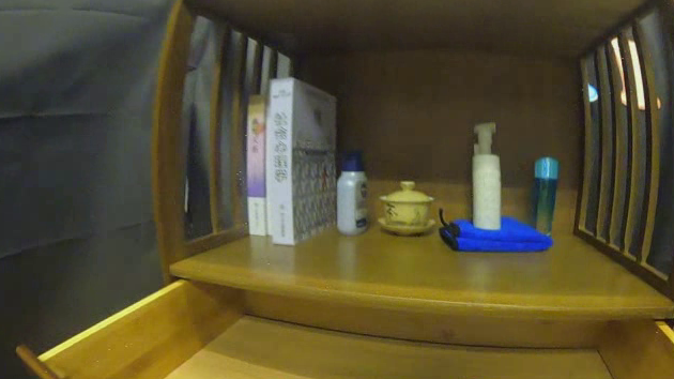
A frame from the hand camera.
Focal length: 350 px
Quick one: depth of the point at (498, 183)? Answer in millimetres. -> 483 mm
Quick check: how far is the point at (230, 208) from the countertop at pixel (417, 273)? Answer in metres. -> 0.288 m
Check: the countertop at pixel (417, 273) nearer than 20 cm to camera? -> no
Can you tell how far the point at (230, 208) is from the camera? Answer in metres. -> 0.486 m
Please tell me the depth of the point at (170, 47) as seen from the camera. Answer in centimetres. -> 33.7 cm
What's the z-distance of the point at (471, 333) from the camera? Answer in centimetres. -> 34.3 cm
